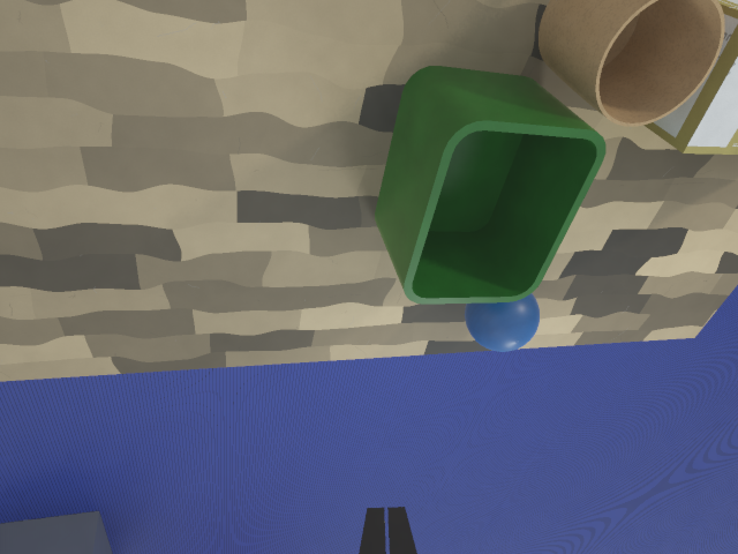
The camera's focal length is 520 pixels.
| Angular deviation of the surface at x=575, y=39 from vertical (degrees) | 2° |
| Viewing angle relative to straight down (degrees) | 43° |
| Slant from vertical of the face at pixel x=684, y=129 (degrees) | 0° |
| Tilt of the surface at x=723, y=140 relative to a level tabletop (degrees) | 0° |
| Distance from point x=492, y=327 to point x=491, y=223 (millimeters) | 89 mm |
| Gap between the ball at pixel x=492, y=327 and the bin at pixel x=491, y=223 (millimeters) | 42 mm |
